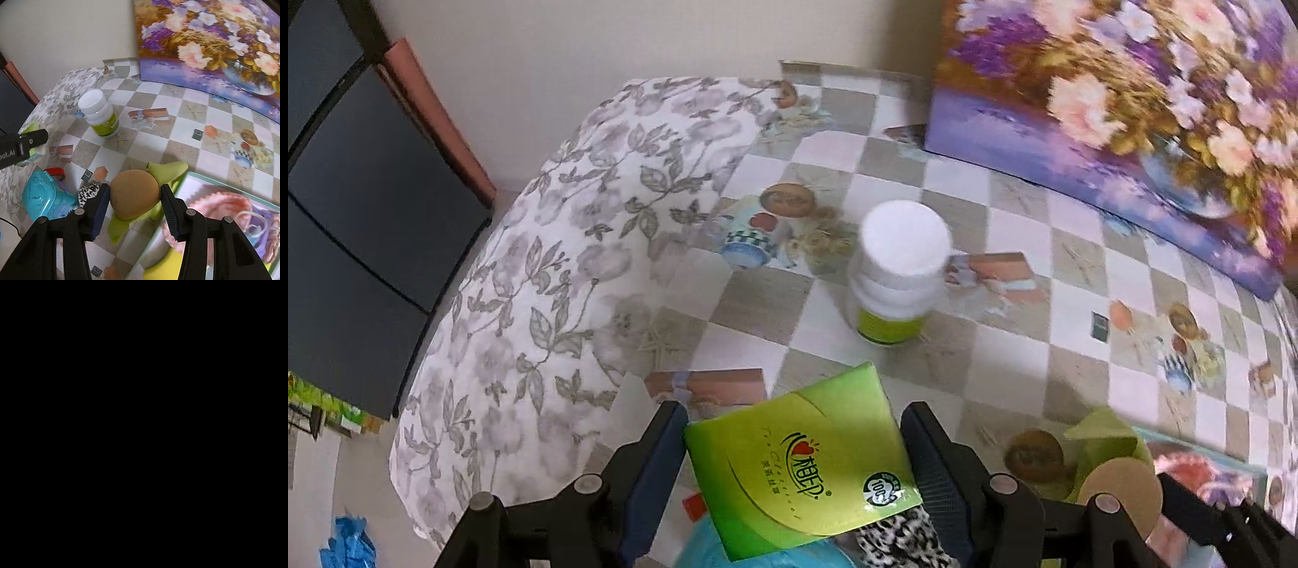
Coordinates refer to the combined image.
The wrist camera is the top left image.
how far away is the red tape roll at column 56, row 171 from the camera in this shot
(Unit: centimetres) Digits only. 22.6
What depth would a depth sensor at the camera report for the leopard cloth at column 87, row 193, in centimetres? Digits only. 20.9
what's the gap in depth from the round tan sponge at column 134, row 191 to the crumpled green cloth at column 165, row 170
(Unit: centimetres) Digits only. 8.8
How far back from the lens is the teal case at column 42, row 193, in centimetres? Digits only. 15.0
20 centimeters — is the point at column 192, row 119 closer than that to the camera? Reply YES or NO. NO
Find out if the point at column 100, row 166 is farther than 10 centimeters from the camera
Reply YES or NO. YES
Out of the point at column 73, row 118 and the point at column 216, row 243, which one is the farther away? point at column 73, row 118
